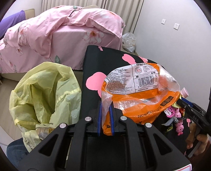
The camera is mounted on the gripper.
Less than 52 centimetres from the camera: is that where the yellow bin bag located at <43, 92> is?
yes
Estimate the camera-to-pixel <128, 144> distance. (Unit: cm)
4.6 centimetres
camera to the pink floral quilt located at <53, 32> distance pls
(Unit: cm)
30.4 centimetres
